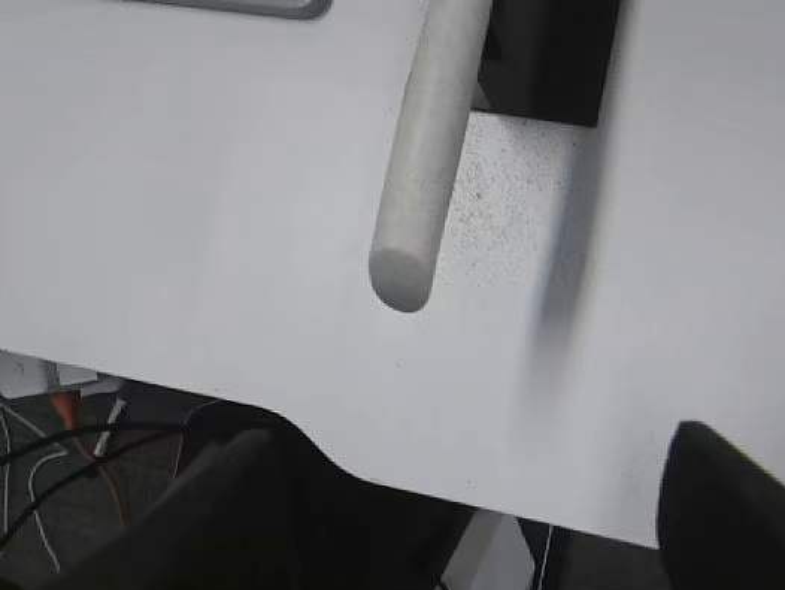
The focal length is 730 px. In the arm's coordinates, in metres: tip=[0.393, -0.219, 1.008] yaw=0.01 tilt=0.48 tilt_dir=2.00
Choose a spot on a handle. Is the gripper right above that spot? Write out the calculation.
Handle: at (436, 111)
Going straight down, the gripper lands at: (565, 390)
Offset right in the image ≈ -0.024 m
Offset up in the image ≈ 0.086 m
Image right, in the arm's axes = (cos(yaw), sin(yaw)) = (cos(0.01), sin(0.01)) = (1.000, 0.010)
Image up, in the arm's axes = (-sin(yaw), cos(yaw)) = (-0.010, 1.000)
Move = offset right · image right + offset up · image up = -0.024 · (1.000, 0.010) + 0.086 · (-0.010, 1.000) = (-0.025, 0.086) m
New position = tip + move = (0.393, -0.219) + (-0.025, 0.086) = (0.368, -0.133) m
Length of the move = √((-0.025)² + 0.086²) = 0.090 m
Lined up (within 0.02 m)? 0.090 ≥ 0.02, so no
